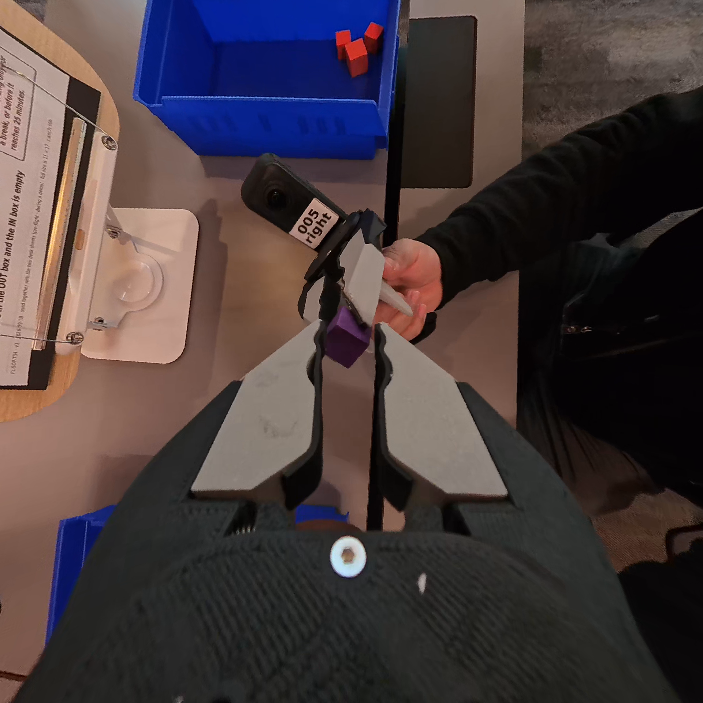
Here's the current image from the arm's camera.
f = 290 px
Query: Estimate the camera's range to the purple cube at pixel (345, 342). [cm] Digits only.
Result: 14.9
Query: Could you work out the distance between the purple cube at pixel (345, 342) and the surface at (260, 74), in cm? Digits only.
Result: 51.8
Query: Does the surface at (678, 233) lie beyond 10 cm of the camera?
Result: Yep
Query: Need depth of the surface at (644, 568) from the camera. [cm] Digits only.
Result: 24.1
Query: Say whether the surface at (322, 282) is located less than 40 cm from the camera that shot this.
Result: Yep
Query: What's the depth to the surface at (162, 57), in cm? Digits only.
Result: 36.8
